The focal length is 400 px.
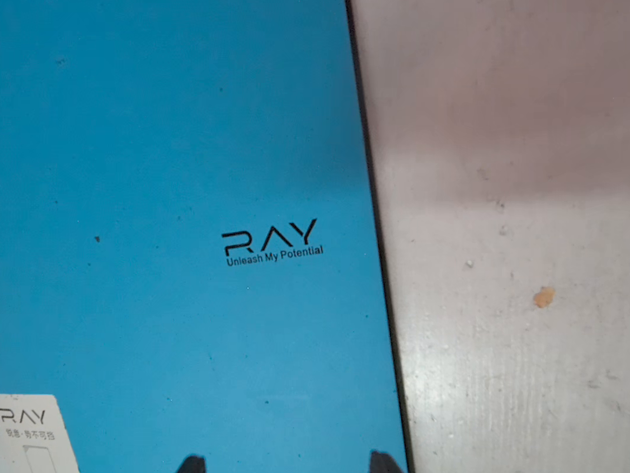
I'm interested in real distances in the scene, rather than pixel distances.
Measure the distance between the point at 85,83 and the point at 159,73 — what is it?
0.125ft

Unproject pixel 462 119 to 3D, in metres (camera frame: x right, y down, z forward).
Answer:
(0.050, -0.037, 0.142)

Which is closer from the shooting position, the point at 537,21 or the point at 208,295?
the point at 537,21

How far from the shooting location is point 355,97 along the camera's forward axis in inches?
5.78

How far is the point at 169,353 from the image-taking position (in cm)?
18.8

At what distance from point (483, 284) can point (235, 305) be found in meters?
0.10

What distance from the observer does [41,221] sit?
190 millimetres

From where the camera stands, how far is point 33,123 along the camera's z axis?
0.18 m

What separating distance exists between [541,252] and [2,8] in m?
0.24

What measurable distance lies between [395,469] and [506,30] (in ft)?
0.41

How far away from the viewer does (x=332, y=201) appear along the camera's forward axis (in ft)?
0.51

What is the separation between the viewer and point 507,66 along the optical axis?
135mm

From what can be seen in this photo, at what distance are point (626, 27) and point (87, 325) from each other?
24.4 centimetres

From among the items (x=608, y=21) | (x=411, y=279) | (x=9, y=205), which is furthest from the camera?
(x=9, y=205)

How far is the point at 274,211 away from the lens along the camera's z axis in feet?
0.53

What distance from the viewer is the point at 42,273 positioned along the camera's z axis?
0.20 meters

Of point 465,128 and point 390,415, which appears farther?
point 390,415

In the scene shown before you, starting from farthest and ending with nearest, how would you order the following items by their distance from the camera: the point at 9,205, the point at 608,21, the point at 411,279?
the point at 9,205
the point at 411,279
the point at 608,21

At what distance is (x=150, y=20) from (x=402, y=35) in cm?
9.8

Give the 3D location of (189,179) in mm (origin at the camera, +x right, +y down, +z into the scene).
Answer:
(-54, -22, 165)

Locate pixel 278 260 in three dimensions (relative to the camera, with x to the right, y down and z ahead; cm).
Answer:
(-1.6, 1.0, 16.5)

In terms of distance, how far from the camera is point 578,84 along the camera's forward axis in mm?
132

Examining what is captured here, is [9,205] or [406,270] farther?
[9,205]
